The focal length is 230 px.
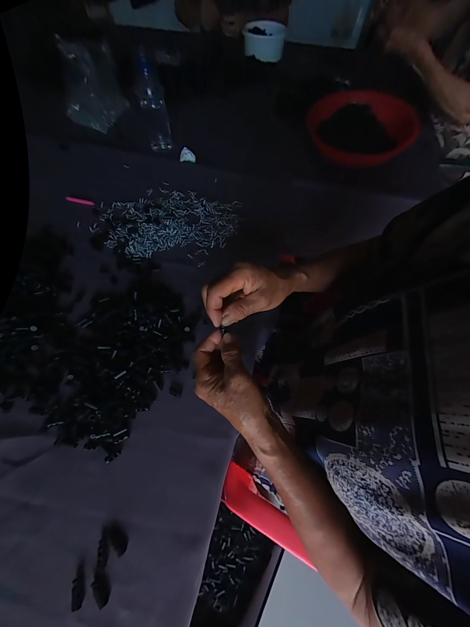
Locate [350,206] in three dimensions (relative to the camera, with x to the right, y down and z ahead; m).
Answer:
(0.271, -0.251, 0.546)

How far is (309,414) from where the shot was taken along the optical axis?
0.886 feet

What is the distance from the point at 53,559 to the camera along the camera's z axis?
0.852 feet

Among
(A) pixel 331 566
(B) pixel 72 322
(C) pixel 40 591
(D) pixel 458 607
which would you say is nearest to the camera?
(D) pixel 458 607

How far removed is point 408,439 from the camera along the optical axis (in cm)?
16.0

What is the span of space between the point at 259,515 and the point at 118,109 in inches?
39.35

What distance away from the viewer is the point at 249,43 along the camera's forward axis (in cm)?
81.6

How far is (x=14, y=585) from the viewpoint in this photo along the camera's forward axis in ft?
0.823

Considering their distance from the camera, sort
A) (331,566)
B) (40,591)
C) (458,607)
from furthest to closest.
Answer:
(40,591), (331,566), (458,607)

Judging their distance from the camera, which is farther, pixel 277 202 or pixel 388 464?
pixel 277 202

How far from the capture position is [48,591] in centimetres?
24.8

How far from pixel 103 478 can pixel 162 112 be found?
2.508 feet

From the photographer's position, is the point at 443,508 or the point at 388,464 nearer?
the point at 443,508

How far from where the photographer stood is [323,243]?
61.8 centimetres

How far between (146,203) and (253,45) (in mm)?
793

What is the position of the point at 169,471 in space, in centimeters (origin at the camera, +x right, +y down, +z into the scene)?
(-8.5, 20.3, 29.9)

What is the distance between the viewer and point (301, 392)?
1.020 feet

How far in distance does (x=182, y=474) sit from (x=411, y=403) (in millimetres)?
275

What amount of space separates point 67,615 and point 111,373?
24.4 centimetres

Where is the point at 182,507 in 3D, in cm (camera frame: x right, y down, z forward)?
(-6.4, 23.5, 28.2)

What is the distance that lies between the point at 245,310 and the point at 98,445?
0.855ft

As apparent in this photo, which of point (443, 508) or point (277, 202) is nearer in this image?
point (443, 508)

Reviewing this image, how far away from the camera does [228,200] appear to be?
1.887ft
